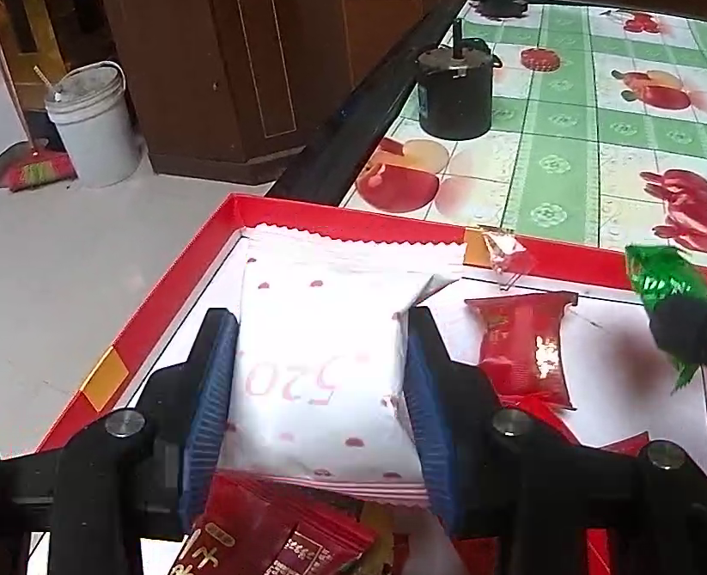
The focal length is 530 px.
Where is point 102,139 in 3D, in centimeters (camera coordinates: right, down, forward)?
(-87.3, -48.9, 164.2)

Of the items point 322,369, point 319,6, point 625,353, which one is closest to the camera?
point 322,369

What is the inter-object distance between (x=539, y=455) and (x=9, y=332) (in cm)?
155.4

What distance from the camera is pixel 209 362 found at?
0.325ft

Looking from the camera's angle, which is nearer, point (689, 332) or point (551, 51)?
point (689, 332)

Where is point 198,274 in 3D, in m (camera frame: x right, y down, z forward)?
(-0.077, -0.005, 0.257)

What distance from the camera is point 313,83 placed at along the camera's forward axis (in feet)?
4.93

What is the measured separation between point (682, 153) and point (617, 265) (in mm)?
181

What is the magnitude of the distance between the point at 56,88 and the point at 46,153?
12.01 inches

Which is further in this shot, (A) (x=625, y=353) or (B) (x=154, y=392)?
(A) (x=625, y=353)

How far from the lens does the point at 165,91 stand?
1499mm

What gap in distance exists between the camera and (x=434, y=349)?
104 mm

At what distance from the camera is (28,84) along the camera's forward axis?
172.8 cm

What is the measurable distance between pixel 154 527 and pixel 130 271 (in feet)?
4.85

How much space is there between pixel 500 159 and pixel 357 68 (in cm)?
119.1

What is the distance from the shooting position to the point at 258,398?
109 mm

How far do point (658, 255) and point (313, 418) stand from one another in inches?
5.08

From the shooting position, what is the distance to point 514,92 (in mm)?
423

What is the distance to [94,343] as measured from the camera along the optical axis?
1.24 meters

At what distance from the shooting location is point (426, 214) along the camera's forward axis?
0.32m

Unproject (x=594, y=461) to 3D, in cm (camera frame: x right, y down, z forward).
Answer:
(3.9, 3.0, 7.7)

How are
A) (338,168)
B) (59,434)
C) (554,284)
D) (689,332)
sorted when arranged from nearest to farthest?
(689,332), (59,434), (554,284), (338,168)

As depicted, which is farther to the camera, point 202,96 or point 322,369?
point 202,96
